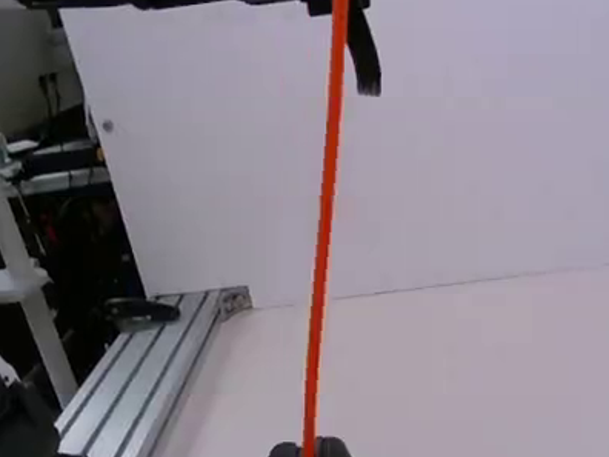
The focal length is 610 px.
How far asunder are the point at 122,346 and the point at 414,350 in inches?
14.54

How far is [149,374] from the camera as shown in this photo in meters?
0.698

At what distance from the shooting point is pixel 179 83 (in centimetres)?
78.5

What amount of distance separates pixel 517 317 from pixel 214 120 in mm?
457

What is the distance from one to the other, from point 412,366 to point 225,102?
15.96 inches

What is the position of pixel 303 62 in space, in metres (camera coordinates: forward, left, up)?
(0.758, 0.001, 0.206)

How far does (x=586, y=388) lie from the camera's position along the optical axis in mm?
586

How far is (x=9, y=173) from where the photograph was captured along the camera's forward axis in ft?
5.737

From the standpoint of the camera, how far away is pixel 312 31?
745 millimetres

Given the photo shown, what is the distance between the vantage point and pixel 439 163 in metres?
0.785

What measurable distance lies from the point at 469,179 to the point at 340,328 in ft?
0.844

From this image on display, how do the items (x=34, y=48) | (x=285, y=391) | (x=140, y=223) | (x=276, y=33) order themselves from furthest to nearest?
(x=34, y=48) → (x=140, y=223) → (x=276, y=33) → (x=285, y=391)

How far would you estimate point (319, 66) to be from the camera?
75.8 cm

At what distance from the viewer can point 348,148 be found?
79.0 centimetres

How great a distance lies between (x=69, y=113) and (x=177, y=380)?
131.1 centimetres

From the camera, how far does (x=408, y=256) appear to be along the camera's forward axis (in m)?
0.833

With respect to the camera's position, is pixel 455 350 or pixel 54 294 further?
pixel 54 294

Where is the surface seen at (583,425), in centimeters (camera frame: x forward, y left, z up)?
(53.9, -25.5, -18.0)

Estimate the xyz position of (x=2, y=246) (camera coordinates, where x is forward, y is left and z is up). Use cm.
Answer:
(111.8, 56.1, -3.5)

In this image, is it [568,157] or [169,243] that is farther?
[169,243]

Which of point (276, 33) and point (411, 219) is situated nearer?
point (276, 33)

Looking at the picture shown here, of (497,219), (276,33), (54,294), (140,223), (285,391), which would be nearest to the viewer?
(285,391)

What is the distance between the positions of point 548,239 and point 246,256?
41.3 cm
